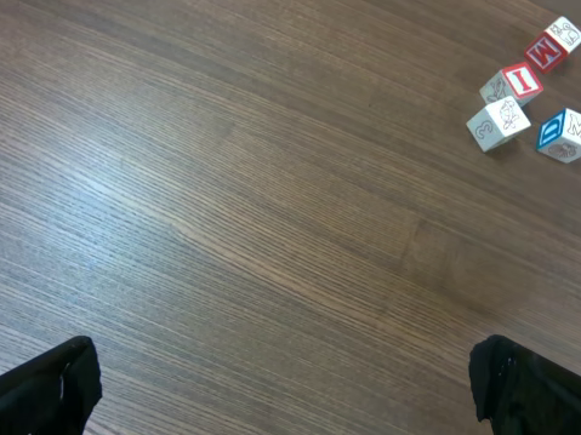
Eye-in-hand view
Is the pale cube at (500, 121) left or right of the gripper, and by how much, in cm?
right: 17

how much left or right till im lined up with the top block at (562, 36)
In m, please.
right: 0.24

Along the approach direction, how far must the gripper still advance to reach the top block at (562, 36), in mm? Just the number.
316

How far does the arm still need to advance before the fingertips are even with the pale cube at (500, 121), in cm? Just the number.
24

